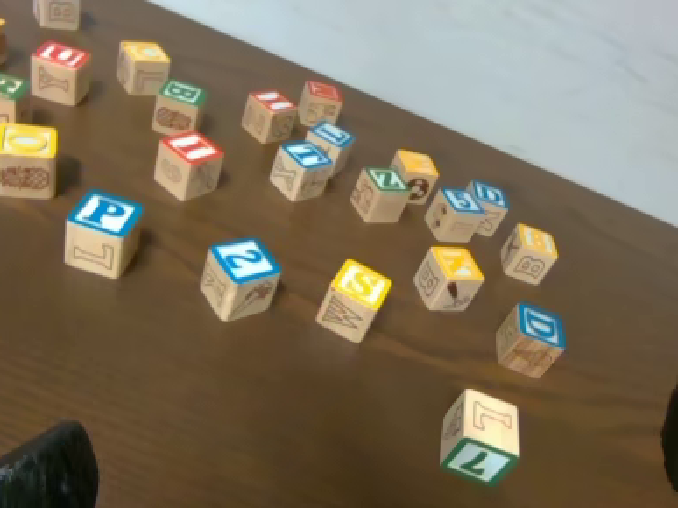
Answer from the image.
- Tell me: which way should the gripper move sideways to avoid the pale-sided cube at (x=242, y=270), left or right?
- right
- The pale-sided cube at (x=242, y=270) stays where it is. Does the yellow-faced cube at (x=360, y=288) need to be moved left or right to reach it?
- left
